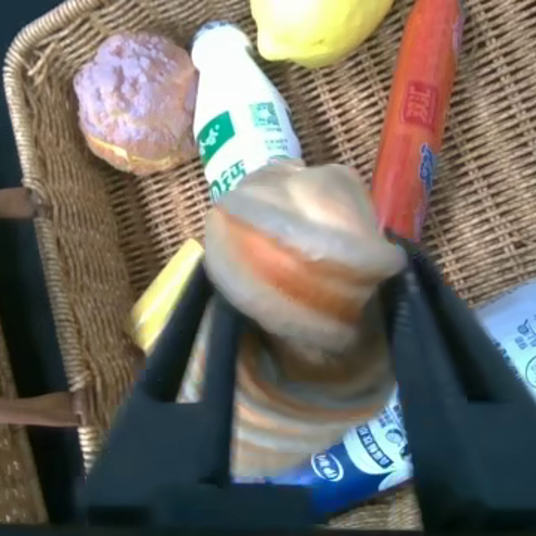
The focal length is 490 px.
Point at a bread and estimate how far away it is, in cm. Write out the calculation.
Pixel: (136, 82)
Endpoints: (135, 33), (135, 173)
Apparent size = 173 − 33 = 140 px
Actual size ≈ 7.4 cm
Depth = focal length × actual size ÷ apparent size = 490 × 7.4 ÷ 140 = 25.9 cm
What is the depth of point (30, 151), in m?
0.25
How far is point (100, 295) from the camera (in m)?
0.26
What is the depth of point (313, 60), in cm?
24.8
